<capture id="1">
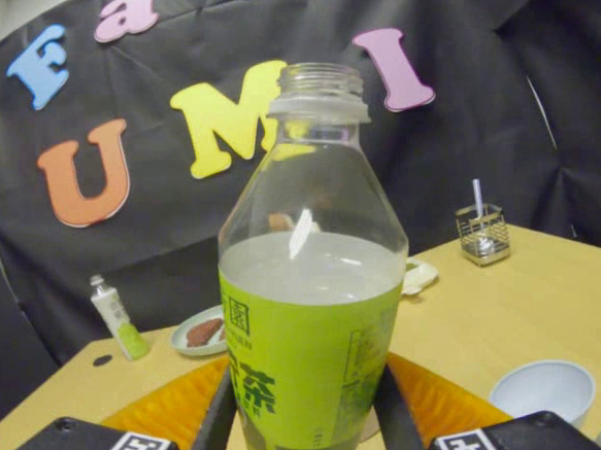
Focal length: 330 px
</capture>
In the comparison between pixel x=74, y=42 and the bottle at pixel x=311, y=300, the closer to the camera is the bottle at pixel x=311, y=300.
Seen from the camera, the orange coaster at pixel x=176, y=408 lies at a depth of 9 cm.
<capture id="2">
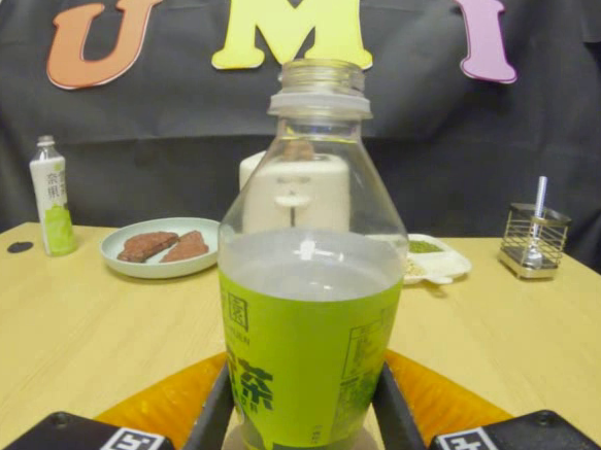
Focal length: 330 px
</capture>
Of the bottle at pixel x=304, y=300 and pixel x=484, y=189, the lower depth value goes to the bottle at pixel x=304, y=300.
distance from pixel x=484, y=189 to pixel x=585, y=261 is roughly 46 cm
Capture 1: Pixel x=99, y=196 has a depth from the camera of 76 cm.
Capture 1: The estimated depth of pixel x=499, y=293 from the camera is 44 cm.
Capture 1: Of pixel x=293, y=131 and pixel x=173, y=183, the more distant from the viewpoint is pixel x=173, y=183.
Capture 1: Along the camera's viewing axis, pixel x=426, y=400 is 9 cm out.
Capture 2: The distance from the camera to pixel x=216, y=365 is 13 cm.
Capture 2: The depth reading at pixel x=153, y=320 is 30 cm.
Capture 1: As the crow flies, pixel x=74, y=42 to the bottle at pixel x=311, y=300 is 120 cm.
